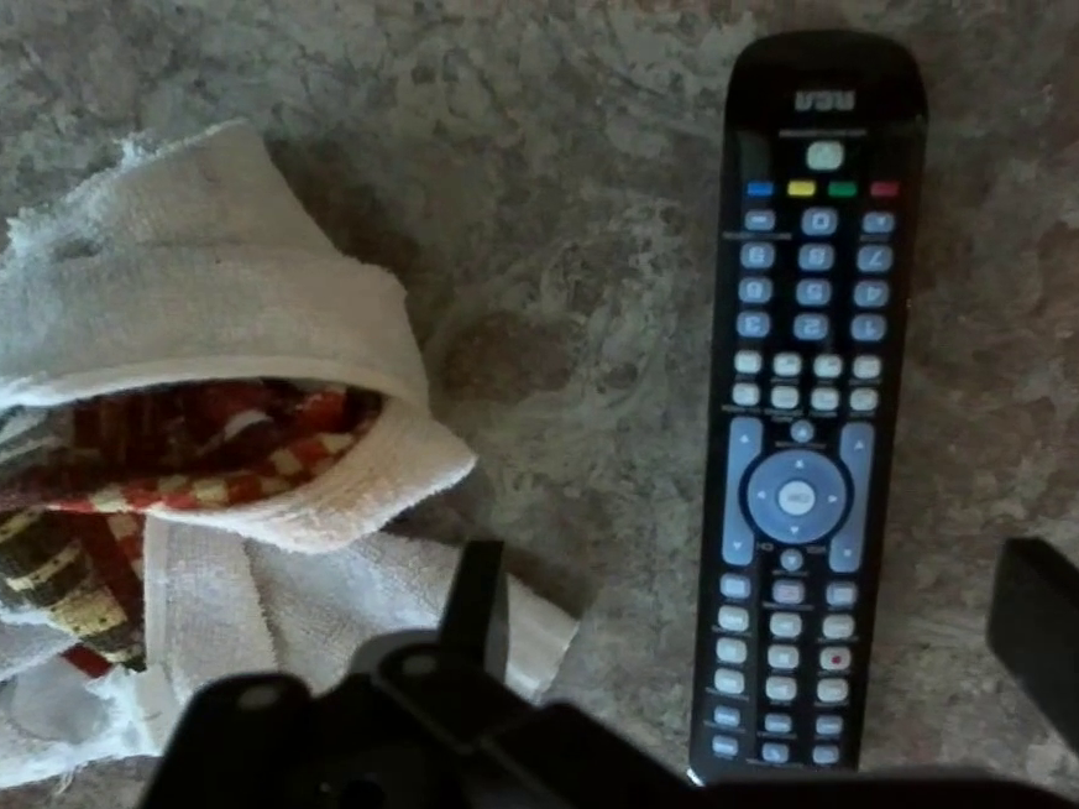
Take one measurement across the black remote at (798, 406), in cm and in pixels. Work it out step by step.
True size ~ 4.5 cm
Opposite edges: (708, 400), (898, 413)
Apparent size = sqrt((898 - 708)**2 + (413 - 400)**2) = 190 px
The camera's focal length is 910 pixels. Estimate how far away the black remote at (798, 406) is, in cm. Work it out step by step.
Distance from the camera = focal length * true size / apparent size = 910 * 4.5 / 190 = 21.6 cm
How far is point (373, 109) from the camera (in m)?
0.251
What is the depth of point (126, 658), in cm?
25.4
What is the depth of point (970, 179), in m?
0.231
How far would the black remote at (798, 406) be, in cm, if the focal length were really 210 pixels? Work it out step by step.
Distance from the camera = focal length * true size / apparent size = 210 * 4.5 / 190 = 5.0 cm
